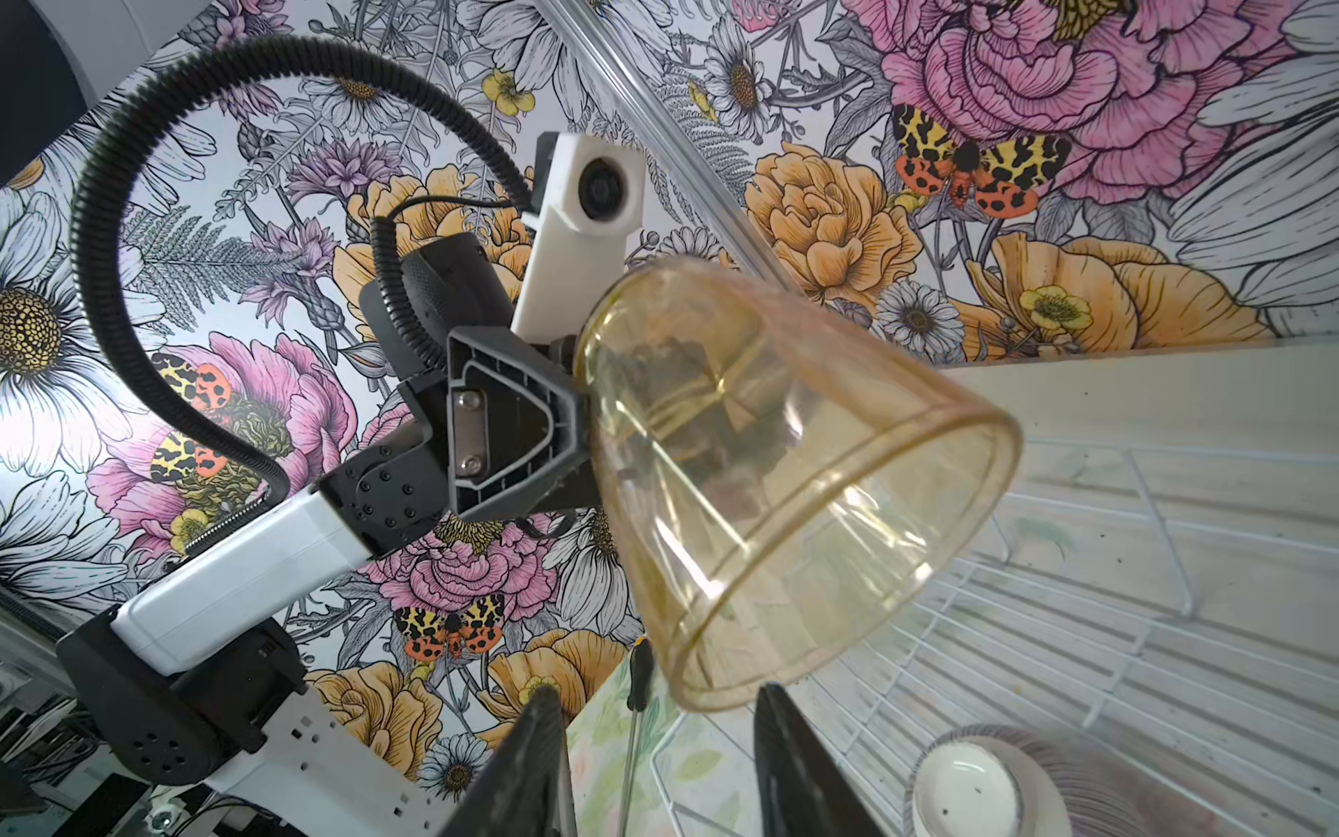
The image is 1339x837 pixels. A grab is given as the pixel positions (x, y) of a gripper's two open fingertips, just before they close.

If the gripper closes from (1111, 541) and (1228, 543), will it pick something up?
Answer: Yes

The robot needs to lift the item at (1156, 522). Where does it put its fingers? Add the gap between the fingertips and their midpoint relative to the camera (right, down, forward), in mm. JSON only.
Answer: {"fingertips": [[1129, 528], [1186, 516]], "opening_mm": 29, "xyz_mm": [343, 50, 320]}

